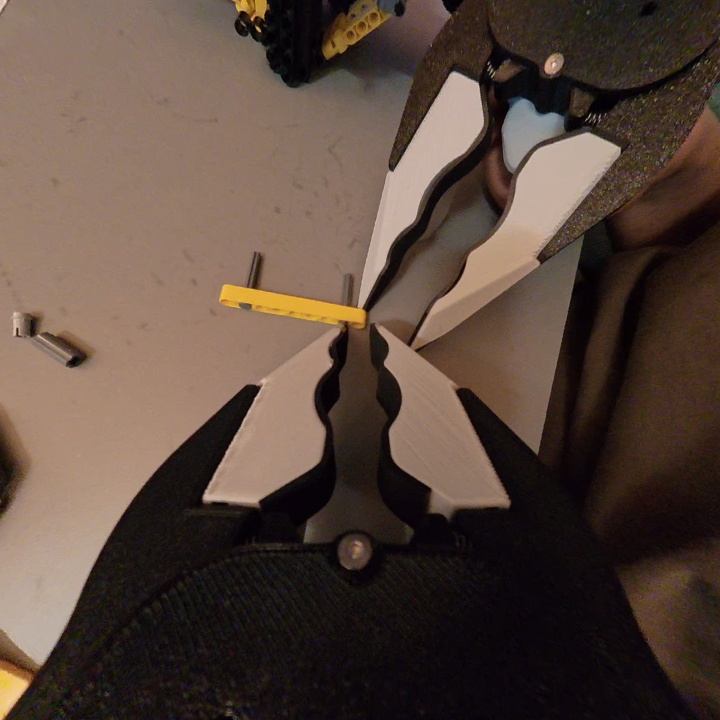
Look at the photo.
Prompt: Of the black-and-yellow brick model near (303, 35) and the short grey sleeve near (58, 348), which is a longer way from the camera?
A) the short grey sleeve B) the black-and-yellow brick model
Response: B

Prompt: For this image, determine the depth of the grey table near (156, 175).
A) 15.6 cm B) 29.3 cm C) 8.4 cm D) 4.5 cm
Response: A

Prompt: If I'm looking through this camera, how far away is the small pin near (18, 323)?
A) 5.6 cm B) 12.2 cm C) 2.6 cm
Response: B

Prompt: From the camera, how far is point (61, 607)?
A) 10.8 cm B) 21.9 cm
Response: A

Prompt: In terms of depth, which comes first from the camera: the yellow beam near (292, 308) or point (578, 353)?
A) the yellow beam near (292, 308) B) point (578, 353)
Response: A

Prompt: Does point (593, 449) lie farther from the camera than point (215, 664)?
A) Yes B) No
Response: A

